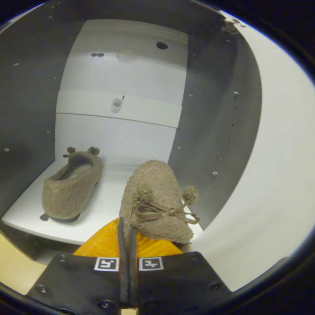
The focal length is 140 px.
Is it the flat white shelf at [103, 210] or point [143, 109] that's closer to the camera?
That's the flat white shelf at [103, 210].
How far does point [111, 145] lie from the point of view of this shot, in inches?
Close to 15.0in.
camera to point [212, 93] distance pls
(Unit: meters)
Looks like 0.250m.
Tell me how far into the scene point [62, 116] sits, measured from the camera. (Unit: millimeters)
Around 310mm.
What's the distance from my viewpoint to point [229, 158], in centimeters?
20.2cm from the camera.
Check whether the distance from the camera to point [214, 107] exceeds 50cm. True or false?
False
